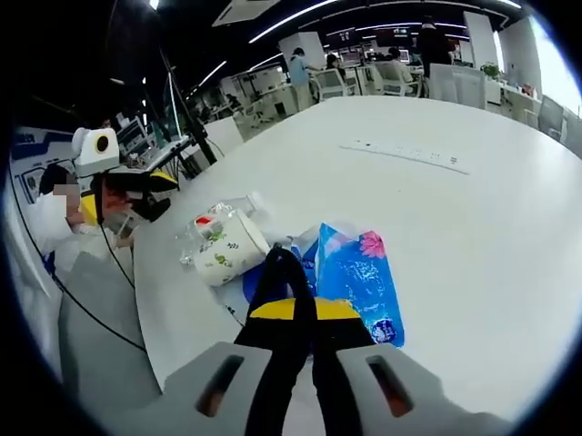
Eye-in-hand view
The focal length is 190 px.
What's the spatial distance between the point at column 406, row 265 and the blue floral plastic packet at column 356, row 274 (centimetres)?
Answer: About 6.5 centimetres
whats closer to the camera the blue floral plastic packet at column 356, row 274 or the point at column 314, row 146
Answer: The blue floral plastic packet at column 356, row 274
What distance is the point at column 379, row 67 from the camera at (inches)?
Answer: About 77.2 inches
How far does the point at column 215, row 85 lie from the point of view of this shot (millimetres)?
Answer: About 4267 millimetres
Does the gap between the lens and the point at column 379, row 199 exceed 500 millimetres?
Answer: No
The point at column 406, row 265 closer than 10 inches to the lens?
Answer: Yes
